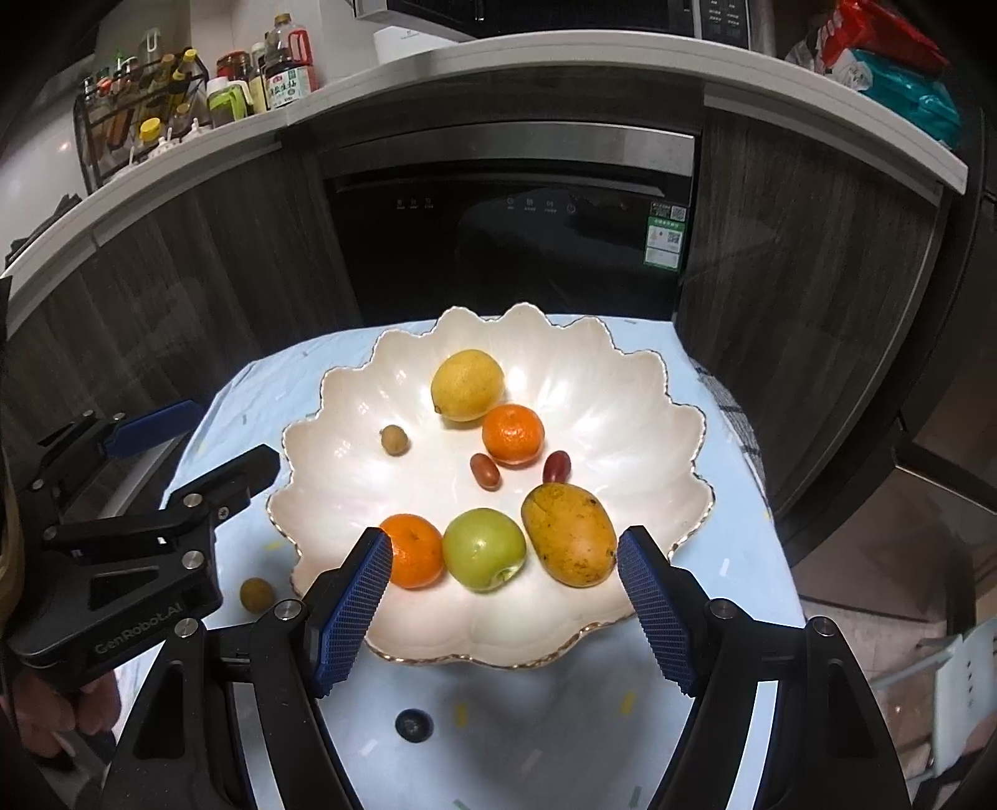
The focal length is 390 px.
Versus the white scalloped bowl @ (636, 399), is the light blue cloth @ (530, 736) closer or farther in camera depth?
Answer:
Closer
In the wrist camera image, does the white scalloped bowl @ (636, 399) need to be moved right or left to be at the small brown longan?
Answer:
Left
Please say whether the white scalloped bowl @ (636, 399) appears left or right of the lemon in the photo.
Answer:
Right
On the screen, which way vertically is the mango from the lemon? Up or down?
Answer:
Down
